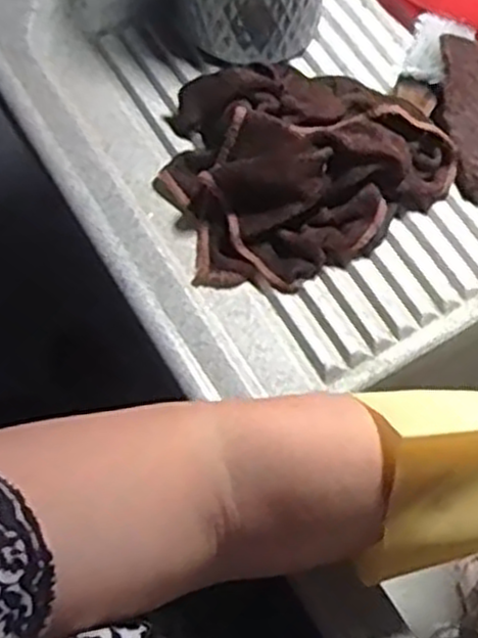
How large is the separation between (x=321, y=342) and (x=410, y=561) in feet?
0.492

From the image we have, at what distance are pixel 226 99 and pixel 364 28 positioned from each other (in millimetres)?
157

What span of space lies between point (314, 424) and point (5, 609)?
156 millimetres

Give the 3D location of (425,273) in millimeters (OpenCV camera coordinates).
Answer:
(122, -30, 512)

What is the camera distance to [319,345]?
1.583ft

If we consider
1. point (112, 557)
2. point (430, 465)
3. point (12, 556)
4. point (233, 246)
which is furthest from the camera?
point (233, 246)

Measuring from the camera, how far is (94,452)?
0.994 feet

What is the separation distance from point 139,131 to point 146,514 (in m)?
0.316

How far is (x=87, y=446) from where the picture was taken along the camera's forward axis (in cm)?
30.6

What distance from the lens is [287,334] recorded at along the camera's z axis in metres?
0.487

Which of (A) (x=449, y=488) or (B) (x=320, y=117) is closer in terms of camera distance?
(A) (x=449, y=488)

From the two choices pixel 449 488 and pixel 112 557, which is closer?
pixel 112 557

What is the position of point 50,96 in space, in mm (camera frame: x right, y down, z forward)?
(-118, -140, 514)

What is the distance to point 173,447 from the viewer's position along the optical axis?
0.323 m

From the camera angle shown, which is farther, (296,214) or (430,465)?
(296,214)

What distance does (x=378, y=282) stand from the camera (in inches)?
19.92

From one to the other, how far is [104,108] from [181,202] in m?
0.094

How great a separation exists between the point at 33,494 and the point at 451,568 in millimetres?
358

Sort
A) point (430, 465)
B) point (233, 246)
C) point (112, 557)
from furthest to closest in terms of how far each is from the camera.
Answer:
point (233, 246)
point (430, 465)
point (112, 557)

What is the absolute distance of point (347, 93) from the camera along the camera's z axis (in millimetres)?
531

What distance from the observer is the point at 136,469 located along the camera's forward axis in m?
0.302

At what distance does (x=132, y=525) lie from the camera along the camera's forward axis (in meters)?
0.287

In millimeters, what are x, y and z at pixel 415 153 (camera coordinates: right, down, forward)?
(115, -108, 513)
